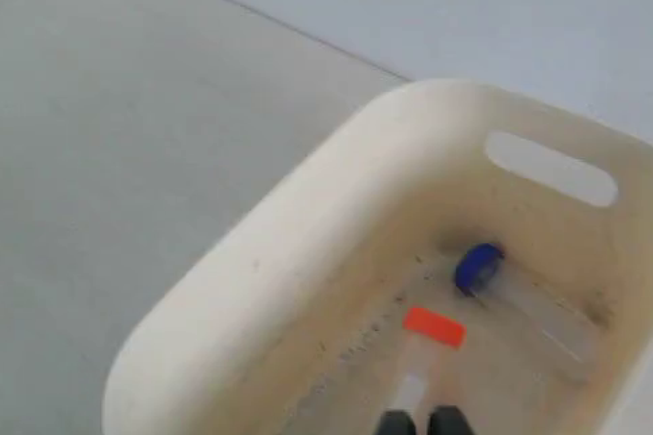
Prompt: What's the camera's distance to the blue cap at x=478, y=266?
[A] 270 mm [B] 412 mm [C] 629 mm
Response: [B]

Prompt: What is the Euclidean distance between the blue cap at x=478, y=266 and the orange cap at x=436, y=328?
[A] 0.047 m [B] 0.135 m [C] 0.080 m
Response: [A]

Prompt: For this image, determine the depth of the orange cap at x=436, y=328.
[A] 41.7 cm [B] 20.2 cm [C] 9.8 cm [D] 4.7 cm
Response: [A]

